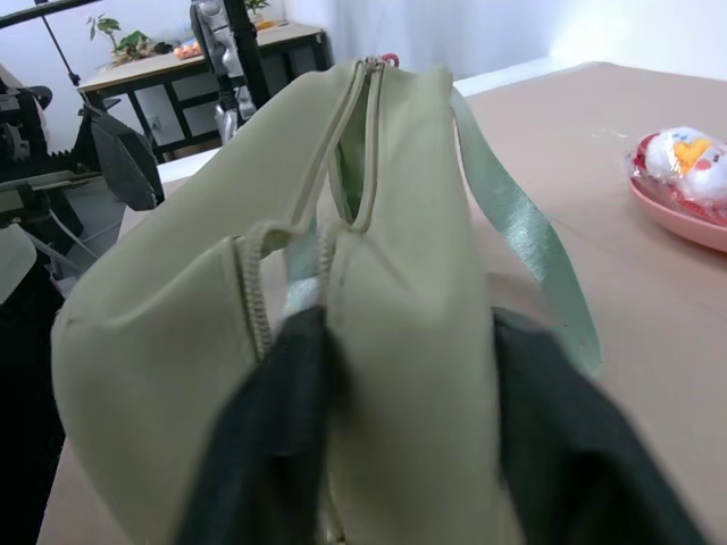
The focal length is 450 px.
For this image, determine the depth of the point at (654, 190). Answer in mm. 323 millimetres.
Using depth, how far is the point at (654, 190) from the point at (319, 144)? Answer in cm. 29.7 centimetres.
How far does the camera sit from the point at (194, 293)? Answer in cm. 8.2 centimetres.
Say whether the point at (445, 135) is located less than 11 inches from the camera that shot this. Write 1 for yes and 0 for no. 1
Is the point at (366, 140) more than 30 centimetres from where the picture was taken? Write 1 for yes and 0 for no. 0
